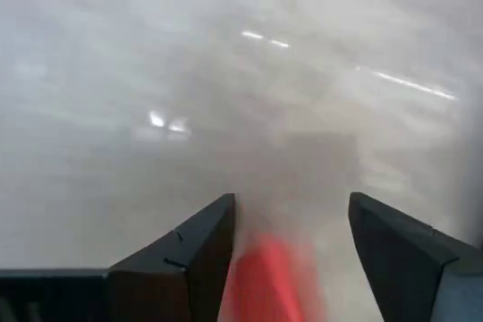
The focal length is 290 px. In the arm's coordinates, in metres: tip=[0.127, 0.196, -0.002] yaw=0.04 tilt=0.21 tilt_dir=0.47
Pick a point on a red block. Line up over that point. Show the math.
Red block: at (273, 282)
Spot straight below the gripper: (294, 198)
Gap right in the picture ≈ -0.009 m
Gap up in the picture ≈ -0.038 m
Picture right, in the arm's axes = (cos(yaw), sin(yaw)) = (cos(0.04), sin(0.04)) = (0.999, 0.040)
Picture up, in the arm's axes = (-sin(yaw), cos(yaw)) = (-0.040, 0.999)
Move = gap right × picture right + gap up × picture up = -0.009 × (0.999, 0.040) + (-0.038) × (-0.040, 0.999) = (-0.007, -0.038) m
Goal = tip + move = (0.127, 0.196) + (-0.007, -0.038) = (0.120, 0.158) m
Distance to move = √((-0.007)² + (-0.038)²) = 0.039 m
Lined up to begin with (within 0.02 m)? 0.039 ≥ 0.02, so no
